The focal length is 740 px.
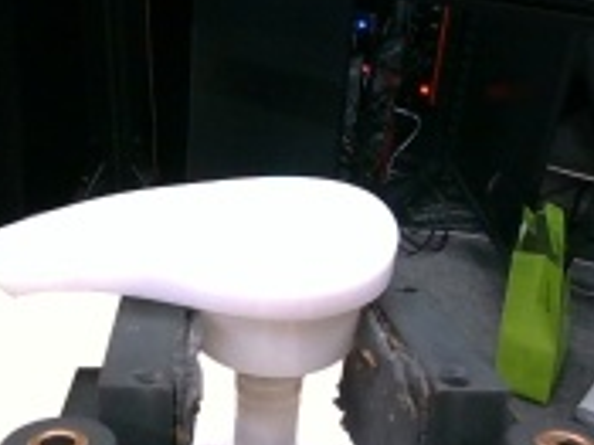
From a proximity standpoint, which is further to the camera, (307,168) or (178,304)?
(307,168)

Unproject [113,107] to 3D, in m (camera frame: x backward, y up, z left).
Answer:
(-1.413, 0.222, 0.355)

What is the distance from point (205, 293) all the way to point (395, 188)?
1988 mm

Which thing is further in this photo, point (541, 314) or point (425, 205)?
point (425, 205)

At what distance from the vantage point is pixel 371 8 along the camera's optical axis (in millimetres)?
1846

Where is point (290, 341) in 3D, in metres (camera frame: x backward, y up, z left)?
(-0.098, -0.016, 0.001)

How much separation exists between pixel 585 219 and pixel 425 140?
463mm

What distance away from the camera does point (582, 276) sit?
1828 mm

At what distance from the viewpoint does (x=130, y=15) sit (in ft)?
4.50

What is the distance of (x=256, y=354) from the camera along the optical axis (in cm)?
10.0

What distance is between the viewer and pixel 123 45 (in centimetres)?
138.0

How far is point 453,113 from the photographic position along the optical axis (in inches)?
79.87

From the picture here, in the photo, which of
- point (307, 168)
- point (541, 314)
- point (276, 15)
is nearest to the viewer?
point (541, 314)

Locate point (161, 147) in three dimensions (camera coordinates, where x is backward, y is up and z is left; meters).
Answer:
(-1.593, 0.161, 0.297)

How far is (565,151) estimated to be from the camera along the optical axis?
6.851ft

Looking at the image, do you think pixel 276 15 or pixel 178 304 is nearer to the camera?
pixel 178 304

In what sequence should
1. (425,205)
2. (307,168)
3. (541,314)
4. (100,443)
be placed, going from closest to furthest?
(100,443) < (541,314) < (307,168) < (425,205)

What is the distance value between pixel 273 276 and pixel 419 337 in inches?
0.75

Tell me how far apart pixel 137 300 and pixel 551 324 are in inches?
51.87

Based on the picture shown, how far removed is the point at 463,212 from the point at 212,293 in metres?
2.02

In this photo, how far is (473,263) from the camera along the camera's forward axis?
1847mm

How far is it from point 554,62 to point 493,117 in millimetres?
318

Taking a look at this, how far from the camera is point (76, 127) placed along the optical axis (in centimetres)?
159.1
